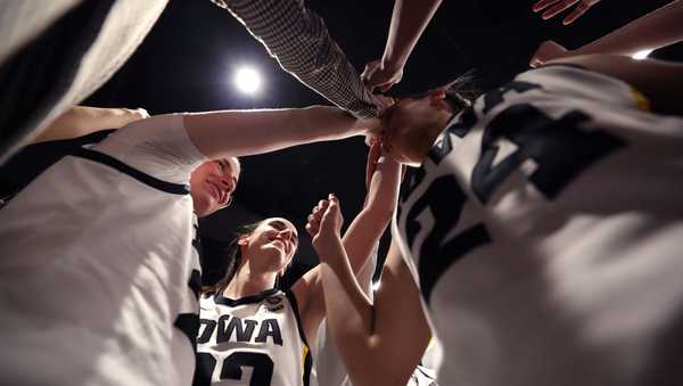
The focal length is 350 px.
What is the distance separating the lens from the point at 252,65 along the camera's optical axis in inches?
97.3

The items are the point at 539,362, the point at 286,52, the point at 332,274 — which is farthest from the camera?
the point at 332,274

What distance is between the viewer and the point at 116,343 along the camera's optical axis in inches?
20.6

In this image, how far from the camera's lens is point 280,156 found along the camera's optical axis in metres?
3.33

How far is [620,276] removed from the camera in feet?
1.11

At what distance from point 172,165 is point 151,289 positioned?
0.29 metres

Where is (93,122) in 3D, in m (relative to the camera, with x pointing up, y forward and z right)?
(0.22, 1.09, -0.77)

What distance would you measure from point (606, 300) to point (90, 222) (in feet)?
2.44

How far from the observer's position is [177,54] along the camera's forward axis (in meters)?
2.34

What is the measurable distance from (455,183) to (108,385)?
0.58 m

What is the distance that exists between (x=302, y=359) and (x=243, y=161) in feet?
7.94

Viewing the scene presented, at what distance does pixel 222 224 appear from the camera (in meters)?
4.04

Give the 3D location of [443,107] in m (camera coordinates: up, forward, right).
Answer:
(0.23, 0.95, 0.28)

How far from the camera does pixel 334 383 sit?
1.60 metres

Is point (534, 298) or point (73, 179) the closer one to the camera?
point (534, 298)

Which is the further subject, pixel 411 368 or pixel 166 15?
pixel 166 15

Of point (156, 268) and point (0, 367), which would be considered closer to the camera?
point (0, 367)

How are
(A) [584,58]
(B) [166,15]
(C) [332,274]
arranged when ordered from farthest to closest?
(B) [166,15] > (C) [332,274] > (A) [584,58]

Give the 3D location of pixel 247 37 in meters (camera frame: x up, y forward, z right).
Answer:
(1.00, 2.24, -0.60)

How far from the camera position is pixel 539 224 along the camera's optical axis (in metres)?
0.42

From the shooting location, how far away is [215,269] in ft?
14.5

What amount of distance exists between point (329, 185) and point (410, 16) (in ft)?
8.78

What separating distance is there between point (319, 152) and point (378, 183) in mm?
1984
